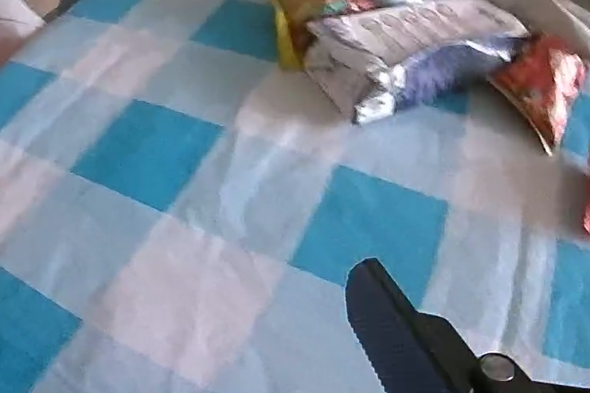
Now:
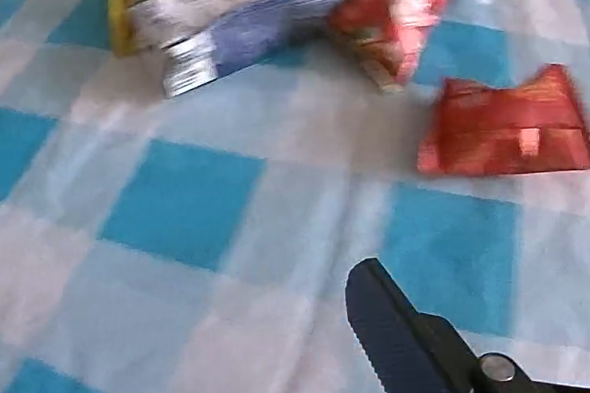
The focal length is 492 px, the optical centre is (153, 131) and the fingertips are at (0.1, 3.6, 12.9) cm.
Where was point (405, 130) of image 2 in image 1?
[564, 192]
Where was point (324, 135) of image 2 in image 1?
[496, 186]
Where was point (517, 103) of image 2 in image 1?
out of view
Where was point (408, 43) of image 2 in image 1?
[560, 109]
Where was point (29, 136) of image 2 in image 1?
[188, 140]
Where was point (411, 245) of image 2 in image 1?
[571, 299]
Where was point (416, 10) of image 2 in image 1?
[567, 80]
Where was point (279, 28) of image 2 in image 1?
[451, 74]
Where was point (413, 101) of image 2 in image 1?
[566, 165]
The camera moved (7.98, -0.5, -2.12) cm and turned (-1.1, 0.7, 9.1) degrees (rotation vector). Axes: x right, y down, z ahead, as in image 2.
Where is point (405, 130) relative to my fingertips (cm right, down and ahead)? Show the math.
Match in image 1: (564, 192)
Lens distortion: too large to triangulate
Depth by eye ≈ 19.2 cm
Right of the camera ≈ 10.8 cm
Down from the camera ≈ 0.0 cm
From the fingertips = (right, down, depth) − fingertips = (10.8, 0.0, 19.2) − (0.1, 3.6, 12.9) = (10.7, -3.6, 6.3) cm
Would the fingertips close on that exact spot? no
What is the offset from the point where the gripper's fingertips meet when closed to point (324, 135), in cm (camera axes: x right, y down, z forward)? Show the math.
Match in image 1: (496, 186)
Lens distortion: too large to triangulate
Depth by eye ≈ 20.4 cm
Right of the camera ≈ 7.4 cm
Down from the camera ≈ 0.2 cm
From the fingertips = (right, down, depth) − fingertips = (7.4, 0.2, 20.4) − (0.1, 3.6, 12.9) = (7.3, -3.4, 7.5) cm
Would the fingertips close on that exact spot? no
